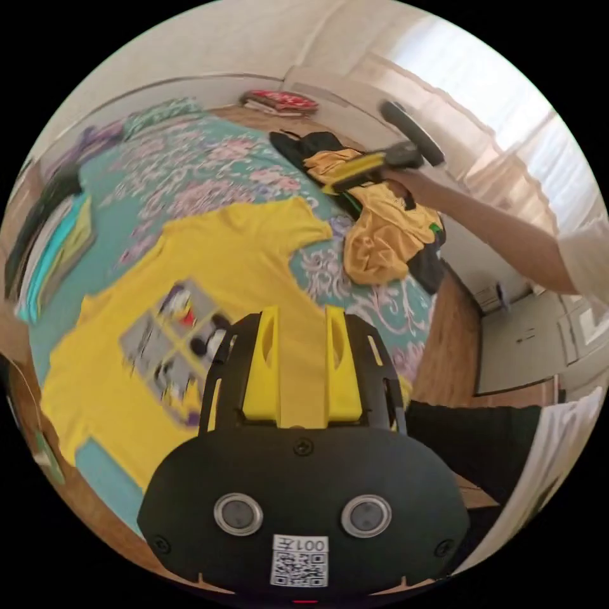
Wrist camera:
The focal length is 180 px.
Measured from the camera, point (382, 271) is 16 inches away.
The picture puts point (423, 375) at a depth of 47 inches.
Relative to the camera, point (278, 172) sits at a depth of 21 inches.
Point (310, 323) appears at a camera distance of 13 inches.
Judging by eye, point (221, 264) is 13 inches from the camera.
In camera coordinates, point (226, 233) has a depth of 14 inches.
